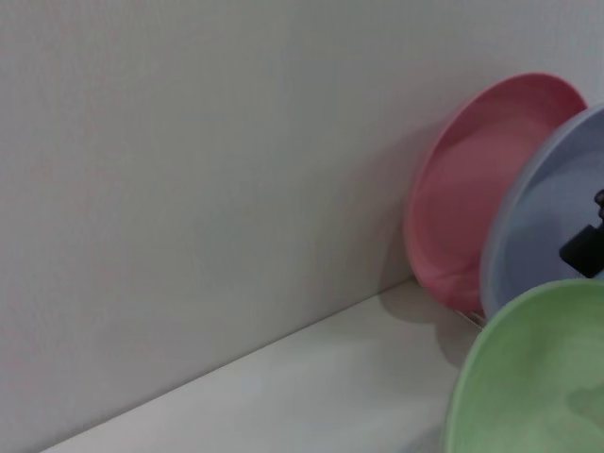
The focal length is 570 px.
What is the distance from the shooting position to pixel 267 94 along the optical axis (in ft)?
1.28

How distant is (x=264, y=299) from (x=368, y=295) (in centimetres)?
12.0

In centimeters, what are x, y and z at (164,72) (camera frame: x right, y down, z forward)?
(-7.8, -9.4, 34.6)

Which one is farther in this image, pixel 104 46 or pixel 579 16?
pixel 579 16

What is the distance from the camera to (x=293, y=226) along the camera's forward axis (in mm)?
467

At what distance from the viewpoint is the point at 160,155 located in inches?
14.71

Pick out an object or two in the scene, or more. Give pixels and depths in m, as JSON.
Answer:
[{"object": "pink plate", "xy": [472, 189], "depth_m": 0.470}, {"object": "lavender plate", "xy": [547, 209], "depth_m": 0.408}]

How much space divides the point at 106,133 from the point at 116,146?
0.036ft

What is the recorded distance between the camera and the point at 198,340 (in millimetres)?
481

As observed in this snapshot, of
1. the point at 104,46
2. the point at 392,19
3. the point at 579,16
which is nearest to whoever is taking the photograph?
the point at 104,46

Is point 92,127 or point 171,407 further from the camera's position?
point 171,407

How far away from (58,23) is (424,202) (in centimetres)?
28.3

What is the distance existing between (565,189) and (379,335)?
0.20 m

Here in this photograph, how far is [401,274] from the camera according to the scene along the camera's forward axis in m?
0.58

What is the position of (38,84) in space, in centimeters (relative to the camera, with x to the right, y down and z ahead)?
(-14.0, -7.9, 31.5)

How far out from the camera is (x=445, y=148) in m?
0.44

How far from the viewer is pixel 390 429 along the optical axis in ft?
1.40

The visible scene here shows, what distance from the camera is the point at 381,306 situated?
0.55 m
